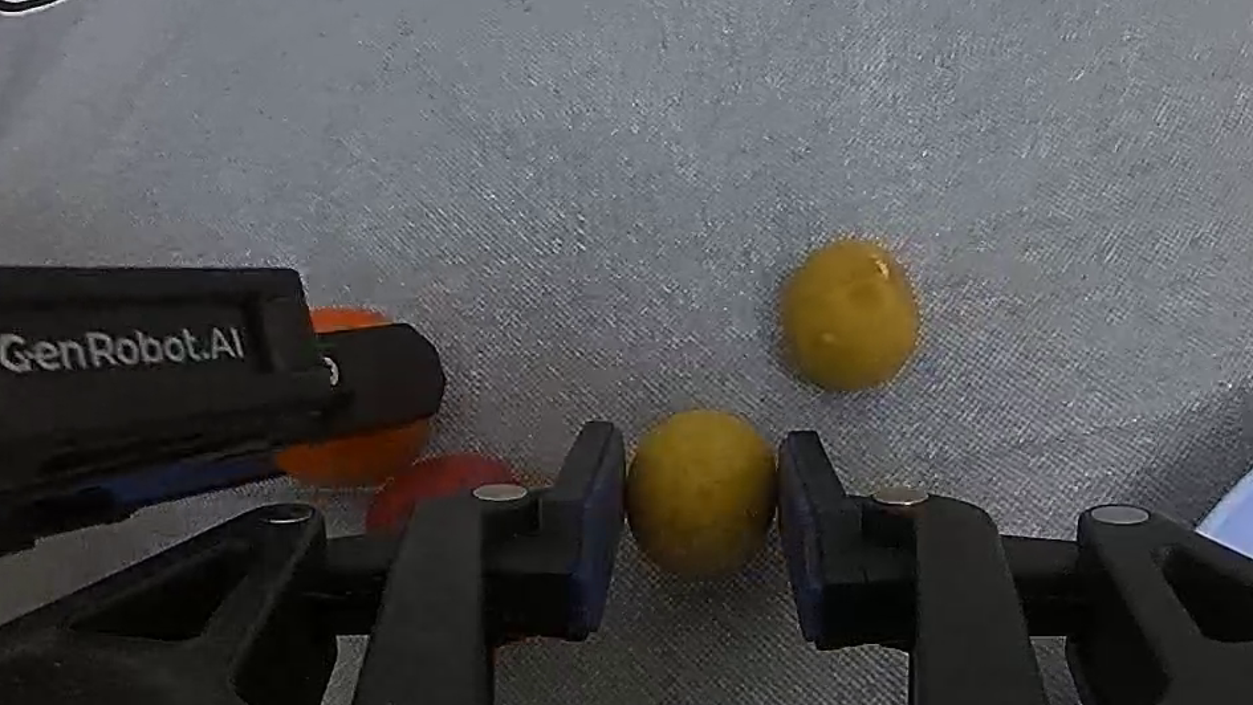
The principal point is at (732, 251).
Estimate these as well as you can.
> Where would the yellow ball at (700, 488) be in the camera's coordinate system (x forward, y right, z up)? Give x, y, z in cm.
[12.9, 0.0, -3.6]
